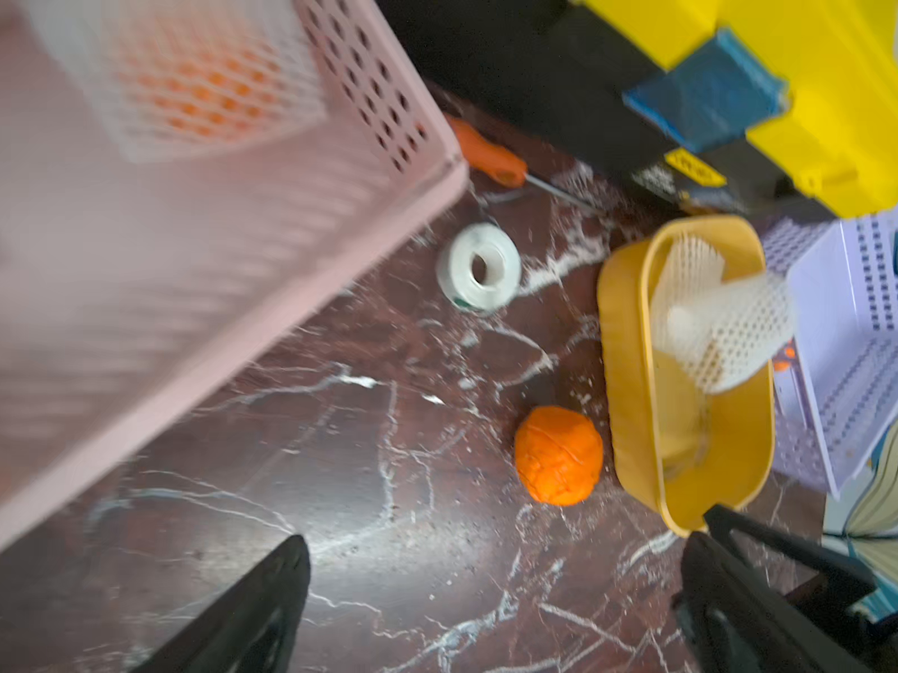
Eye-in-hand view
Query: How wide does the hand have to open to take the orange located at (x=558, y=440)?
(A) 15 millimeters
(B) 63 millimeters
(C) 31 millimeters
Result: (B) 63 millimeters
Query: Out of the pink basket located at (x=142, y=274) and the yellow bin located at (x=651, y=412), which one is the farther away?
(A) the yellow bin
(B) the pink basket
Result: (A) the yellow bin
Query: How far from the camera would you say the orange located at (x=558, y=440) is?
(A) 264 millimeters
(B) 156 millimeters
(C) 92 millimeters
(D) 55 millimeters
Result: (A) 264 millimeters
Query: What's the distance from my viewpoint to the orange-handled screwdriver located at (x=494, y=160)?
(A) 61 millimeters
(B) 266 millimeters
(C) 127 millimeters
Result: (B) 266 millimeters
